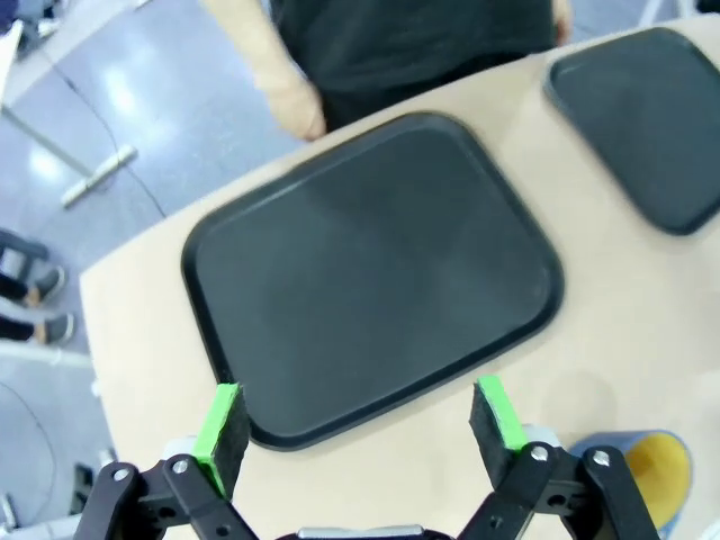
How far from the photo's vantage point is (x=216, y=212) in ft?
1.375

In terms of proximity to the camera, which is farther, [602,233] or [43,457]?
[43,457]

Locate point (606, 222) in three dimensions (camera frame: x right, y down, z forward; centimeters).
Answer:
(25.8, -5.7, 36.8)

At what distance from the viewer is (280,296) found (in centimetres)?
39.1

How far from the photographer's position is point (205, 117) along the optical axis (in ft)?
5.168

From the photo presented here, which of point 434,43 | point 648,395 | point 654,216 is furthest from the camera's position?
point 434,43

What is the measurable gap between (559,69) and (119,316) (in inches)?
24.16

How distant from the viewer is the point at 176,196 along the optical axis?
1.486 m

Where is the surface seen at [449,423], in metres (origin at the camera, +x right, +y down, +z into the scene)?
(0.080, 0.130, 0.338)

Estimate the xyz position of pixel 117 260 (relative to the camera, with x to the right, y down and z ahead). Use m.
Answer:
(-0.297, -0.020, 0.440)

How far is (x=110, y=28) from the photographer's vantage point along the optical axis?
79.16 inches

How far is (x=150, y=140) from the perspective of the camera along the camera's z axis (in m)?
1.596

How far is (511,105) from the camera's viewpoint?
0.424 meters

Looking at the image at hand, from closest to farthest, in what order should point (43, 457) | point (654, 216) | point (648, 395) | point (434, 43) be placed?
point (648, 395) < point (654, 216) < point (434, 43) < point (43, 457)

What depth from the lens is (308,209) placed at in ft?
1.360

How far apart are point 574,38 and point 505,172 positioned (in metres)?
1.619

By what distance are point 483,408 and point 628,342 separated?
306 mm

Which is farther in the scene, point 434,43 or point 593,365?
point 434,43

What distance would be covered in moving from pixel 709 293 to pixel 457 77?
0.405 metres

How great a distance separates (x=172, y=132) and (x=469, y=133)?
158.7cm

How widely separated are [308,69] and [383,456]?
0.454 meters

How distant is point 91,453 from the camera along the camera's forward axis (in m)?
1.276

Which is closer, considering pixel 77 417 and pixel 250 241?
pixel 250 241
